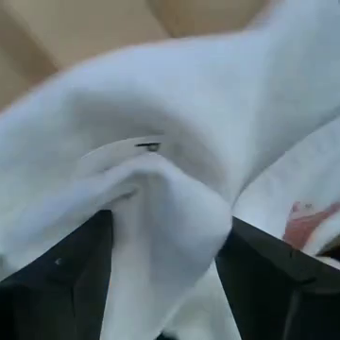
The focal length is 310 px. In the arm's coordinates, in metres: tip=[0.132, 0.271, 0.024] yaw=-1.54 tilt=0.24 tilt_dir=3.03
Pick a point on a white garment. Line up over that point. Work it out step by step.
White garment: pixel (143, 142)
Spot straight below the gripper: (169, 223)
Error right in the image ≈ -0.009 m
Error up in the image ≈ 0.025 m
Image right, in the arm's axes = (cos(yaw), sin(yaw)) = (cos(-1.54), sin(-1.54)) = (0.031, -1.000)
Image up, in the arm's axes = (-sin(yaw), cos(yaw)) = (1.000, 0.031)
Move = error right · image right + error up · image up = -0.009 · (0.031, -1.000) + 0.025 · (1.000, 0.031) = (0.025, 0.010) m
Target = tip + move = (0.132, 0.271) + (0.025, 0.010) = (0.157, 0.281) m
Length of the move = √(0.025² + 0.010²) = 0.027 m
Lined up before moving (within 0.02 m)? 0.027 ≥ 0.02, so no
